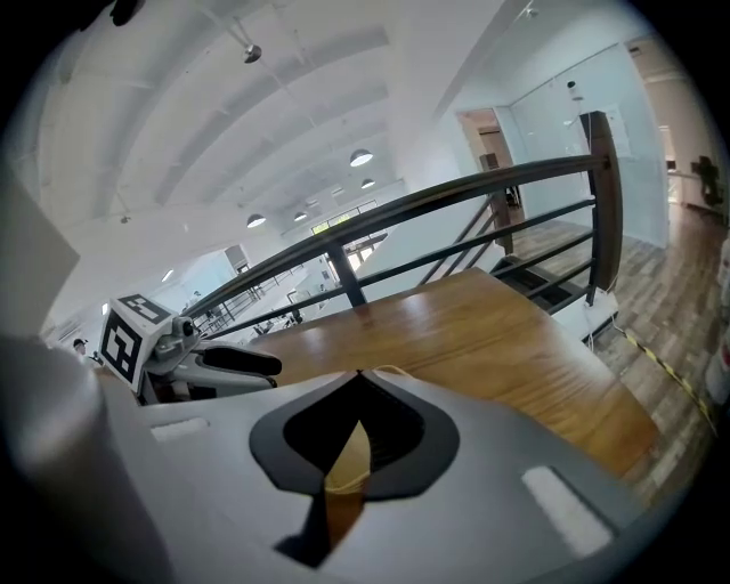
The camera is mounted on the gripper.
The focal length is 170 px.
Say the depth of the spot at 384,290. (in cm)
about 212.4 centimetres

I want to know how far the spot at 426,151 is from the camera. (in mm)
about 2788 millimetres

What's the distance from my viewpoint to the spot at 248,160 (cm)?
about 283.5 centimetres

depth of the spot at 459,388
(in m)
about 0.215 metres

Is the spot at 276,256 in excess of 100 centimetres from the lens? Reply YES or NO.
NO

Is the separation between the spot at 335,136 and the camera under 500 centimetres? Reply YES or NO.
YES

